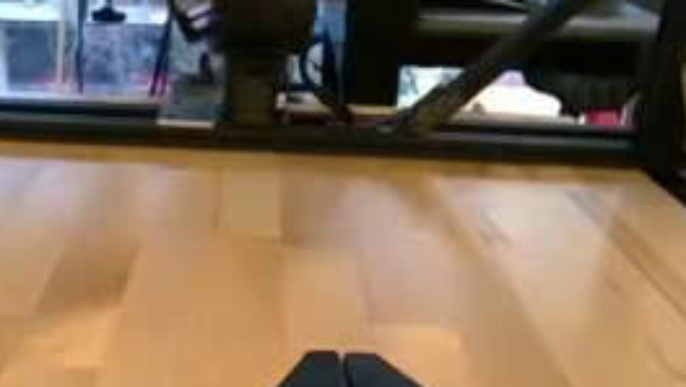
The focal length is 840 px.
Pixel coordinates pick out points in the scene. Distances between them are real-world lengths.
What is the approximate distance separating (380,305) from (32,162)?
0.341 m

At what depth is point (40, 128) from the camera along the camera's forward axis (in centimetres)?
72.6

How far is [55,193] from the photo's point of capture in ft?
2.011

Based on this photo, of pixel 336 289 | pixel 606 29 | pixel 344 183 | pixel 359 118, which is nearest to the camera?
pixel 336 289

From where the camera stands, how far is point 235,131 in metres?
0.745

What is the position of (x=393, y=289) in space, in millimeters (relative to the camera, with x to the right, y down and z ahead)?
(29, 59, 515)

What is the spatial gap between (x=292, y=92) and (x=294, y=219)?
0.809ft

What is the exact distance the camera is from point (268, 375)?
0.411 m

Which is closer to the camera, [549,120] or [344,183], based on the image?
[344,183]

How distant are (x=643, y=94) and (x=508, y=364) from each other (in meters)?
0.411

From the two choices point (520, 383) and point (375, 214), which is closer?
point (520, 383)

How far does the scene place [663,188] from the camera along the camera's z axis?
0.729 meters

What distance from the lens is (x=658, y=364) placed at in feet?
1.510

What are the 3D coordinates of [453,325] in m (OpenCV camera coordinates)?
(0.060, 0.075, 0.479)

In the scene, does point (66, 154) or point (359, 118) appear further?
point (359, 118)

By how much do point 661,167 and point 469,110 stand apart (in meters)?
0.185

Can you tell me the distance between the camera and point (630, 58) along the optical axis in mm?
1013

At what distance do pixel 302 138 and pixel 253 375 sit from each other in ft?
1.211

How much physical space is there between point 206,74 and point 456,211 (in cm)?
29.8

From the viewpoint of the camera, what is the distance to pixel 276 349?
43.6 centimetres

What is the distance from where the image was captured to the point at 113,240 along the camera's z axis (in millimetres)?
542

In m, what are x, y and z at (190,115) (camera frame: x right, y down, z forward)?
(-0.139, -0.070, 0.755)

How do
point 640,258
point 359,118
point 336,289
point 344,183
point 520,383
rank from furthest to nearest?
point 359,118 → point 344,183 → point 640,258 → point 336,289 → point 520,383
